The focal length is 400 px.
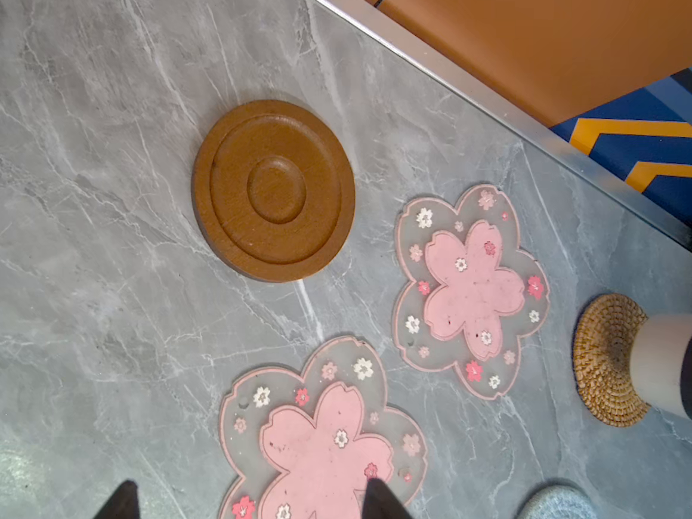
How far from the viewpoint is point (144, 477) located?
20.3cm

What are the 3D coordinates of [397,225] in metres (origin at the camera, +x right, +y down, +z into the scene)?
(0.033, -0.023, 0.311)

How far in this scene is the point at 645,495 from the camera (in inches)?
16.64

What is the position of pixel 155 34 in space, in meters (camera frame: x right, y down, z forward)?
(-0.117, -0.130, 0.232)

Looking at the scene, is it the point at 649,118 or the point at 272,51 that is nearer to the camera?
the point at 272,51

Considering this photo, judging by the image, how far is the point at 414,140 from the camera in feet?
1.077

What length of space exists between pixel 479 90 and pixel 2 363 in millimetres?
395

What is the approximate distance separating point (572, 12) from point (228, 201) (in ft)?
0.902

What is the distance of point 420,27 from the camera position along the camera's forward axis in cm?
36.1

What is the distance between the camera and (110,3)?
21.9 centimetres

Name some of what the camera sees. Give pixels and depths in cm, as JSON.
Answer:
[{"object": "rattan coaster", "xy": [606, 358], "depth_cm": 40.4}]

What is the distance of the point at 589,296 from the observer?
1.349 ft

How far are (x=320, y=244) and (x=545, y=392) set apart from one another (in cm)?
23.3

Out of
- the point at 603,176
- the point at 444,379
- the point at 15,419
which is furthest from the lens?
the point at 603,176

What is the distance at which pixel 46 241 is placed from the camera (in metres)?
0.188

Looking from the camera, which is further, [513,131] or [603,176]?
[603,176]

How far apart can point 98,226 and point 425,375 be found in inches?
9.55

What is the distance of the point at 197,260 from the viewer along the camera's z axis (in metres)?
0.232
